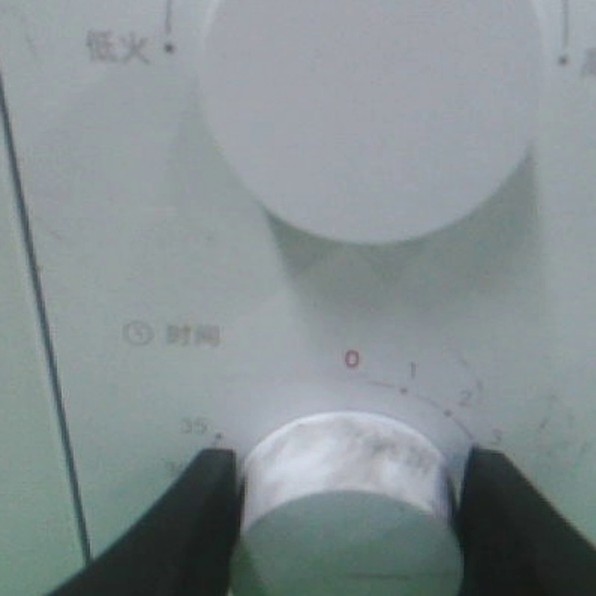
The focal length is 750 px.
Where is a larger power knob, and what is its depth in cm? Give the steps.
Position in the image: (370, 89)
Edges: (203, 111), (536, 111)
Span in the image = 536 - 203 = 333 px
Actual span ≈ 3.6 cm
Distance from the camera = focal length * actual span / span in the image = 750 * 3.6 / 333 = 8.1 cm
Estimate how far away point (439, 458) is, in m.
0.122
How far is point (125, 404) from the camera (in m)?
0.120
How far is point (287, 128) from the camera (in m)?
0.081
